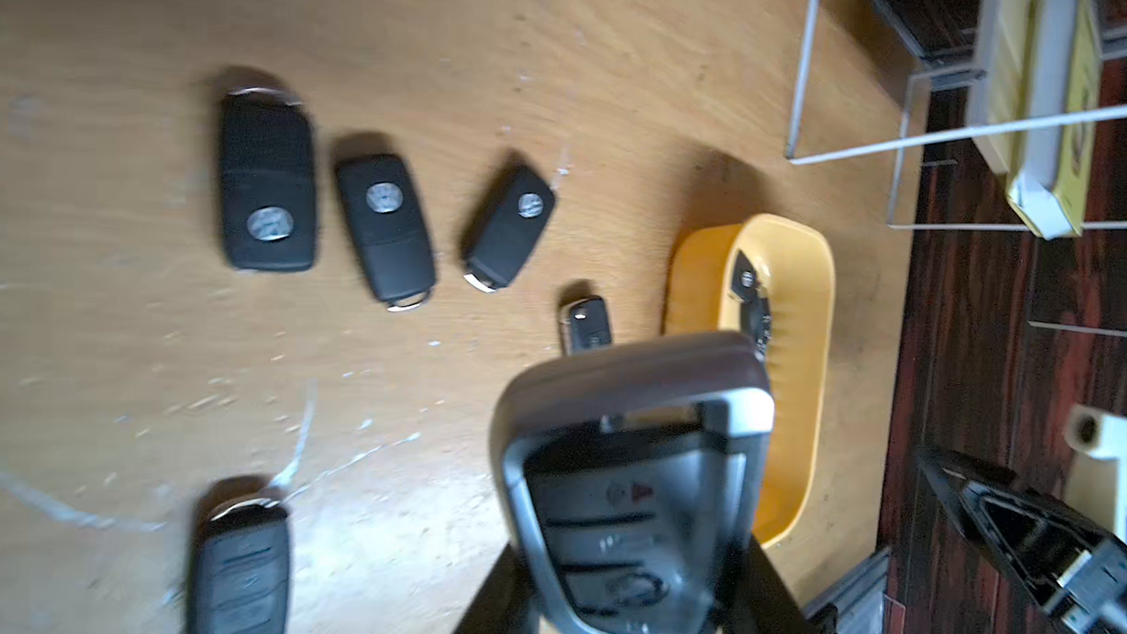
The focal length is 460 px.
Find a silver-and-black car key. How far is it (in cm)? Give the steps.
Position in the image: (502, 245)
Opposite edges: (475, 286), (540, 178)
Size in pixels = sqrt((540 - 475)^2 + (286 - 178)^2) = 126 px
Actual size: about 6.9 cm
Distance = focal length * actual size / size in pixels = 460 * 6.9 / 126 = 25.2 cm
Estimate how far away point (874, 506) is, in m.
0.736
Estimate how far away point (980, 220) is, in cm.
69.6
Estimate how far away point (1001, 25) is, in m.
0.348
